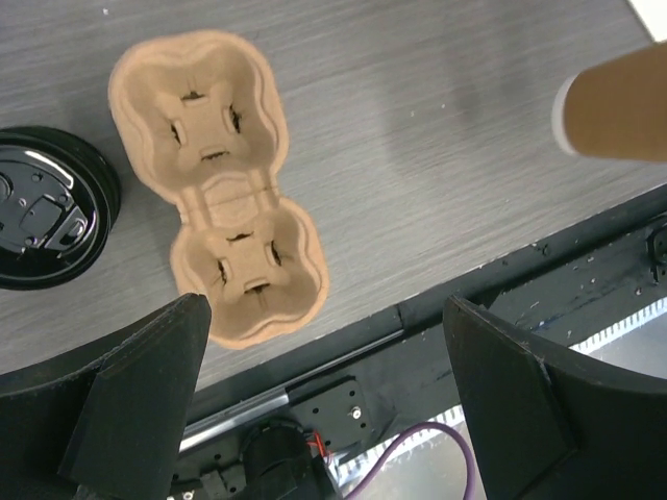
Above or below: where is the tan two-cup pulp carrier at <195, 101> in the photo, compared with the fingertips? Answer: Above
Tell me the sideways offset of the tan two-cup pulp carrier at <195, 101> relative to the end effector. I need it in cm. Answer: Left 9.7 centimetres
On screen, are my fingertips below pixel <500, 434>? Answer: No
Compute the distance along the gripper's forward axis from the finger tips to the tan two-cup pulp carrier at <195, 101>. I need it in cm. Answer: 19.4 centimetres
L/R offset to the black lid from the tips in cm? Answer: Left 15.8 centimetres
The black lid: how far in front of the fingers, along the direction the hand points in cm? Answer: 10.2 centimetres
